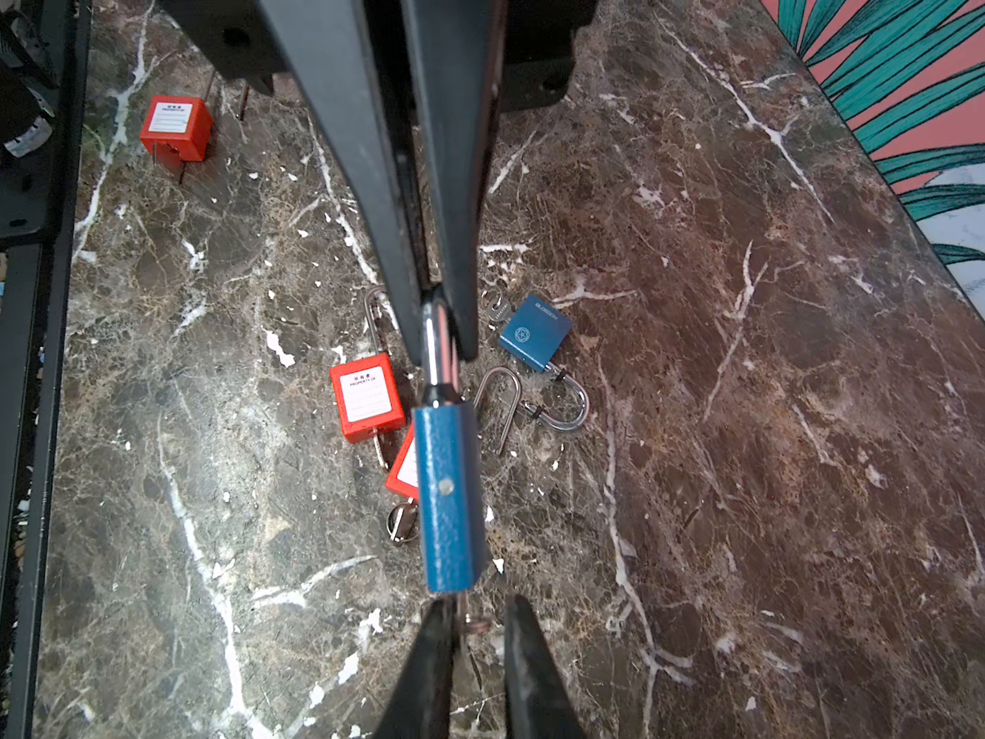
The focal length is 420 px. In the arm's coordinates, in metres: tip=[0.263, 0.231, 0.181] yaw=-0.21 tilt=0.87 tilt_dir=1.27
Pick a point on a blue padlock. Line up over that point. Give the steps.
Blue padlock: at (448, 493)
Going straight down, the gripper lands at: (440, 587)
Gap right in the image ≈ -0.007 m
Gap up in the image ≈ 0.022 m
Image right, in the arm's axes = (cos(yaw), sin(yaw)) = (cos(-0.21), sin(-0.21)) = (0.978, -0.208)
Image up, in the arm's axes = (-sin(yaw), cos(yaw)) = (0.208, 0.978)
Move = gap right * image right + gap up * image up = -0.007 * (0.978, -0.208) + 0.022 * (0.208, 0.978) = (-0.002, 0.023) m
Goal = tip + move = (0.263, 0.231) + (-0.002, 0.023) = (0.261, 0.254) m
Distance to move = sqrt((-0.002)^2 + 0.023^2) = 0.023 m
Already lined up (within 0.02 m)? 0.023 >= 0.02, so no
